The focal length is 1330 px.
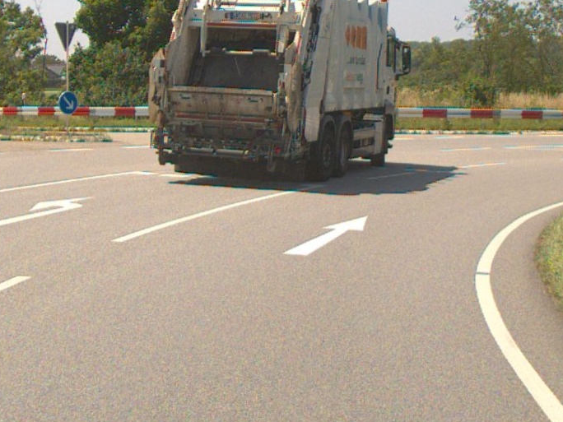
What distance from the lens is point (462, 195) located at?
22529 millimetres

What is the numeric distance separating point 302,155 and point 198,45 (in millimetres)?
2634

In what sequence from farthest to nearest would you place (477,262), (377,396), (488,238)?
(488,238), (477,262), (377,396)

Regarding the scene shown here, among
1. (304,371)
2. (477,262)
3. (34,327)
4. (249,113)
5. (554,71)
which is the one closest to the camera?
(304,371)

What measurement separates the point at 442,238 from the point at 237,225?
2424mm

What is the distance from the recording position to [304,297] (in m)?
10.5

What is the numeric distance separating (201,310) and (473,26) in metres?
53.7

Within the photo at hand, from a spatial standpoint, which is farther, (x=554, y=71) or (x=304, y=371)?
(x=554, y=71)

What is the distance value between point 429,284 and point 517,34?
164 ft

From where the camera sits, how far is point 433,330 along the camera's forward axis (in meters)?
9.22

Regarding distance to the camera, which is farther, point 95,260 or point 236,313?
point 95,260

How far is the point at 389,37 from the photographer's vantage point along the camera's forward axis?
29.7 metres

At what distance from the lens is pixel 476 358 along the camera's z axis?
8.24m

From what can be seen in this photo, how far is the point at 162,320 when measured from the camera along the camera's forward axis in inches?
361

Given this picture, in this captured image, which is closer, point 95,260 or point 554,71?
point 95,260

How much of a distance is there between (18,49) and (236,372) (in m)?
61.2

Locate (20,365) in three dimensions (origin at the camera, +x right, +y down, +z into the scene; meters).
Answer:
(-1.49, 0.84, 7.61)

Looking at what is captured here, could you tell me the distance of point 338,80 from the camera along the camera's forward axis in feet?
82.2

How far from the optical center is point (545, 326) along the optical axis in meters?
9.63

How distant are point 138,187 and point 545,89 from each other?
43.5 m

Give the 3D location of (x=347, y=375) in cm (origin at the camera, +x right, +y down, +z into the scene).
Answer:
(37, 88, 763)

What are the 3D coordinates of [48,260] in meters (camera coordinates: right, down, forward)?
(-2.13, 0.43, 12.11)

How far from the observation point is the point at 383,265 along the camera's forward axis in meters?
12.8
